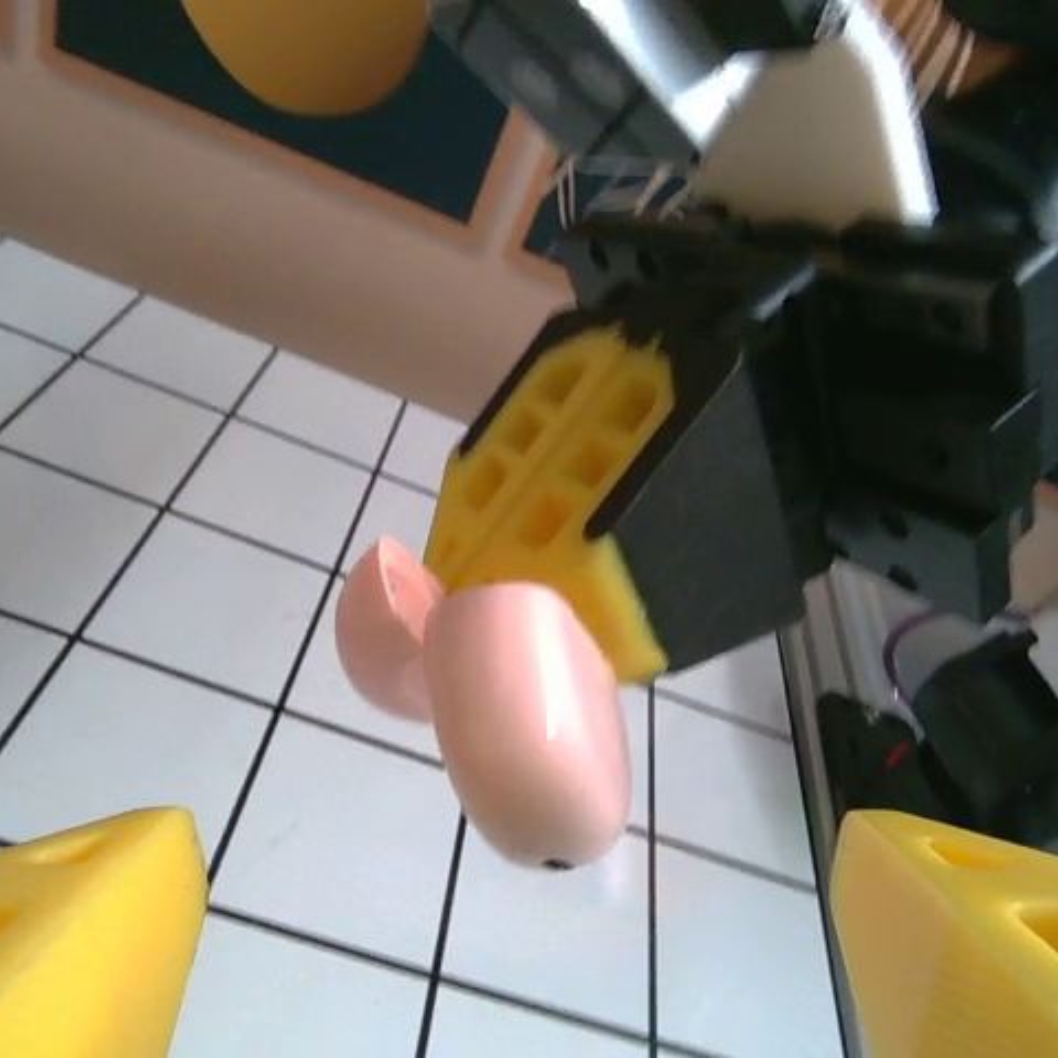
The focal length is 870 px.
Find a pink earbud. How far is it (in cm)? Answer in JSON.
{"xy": [499, 662], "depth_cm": 11.1}
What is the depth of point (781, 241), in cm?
16.1
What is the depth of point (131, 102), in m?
0.611
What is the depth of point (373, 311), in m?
0.685
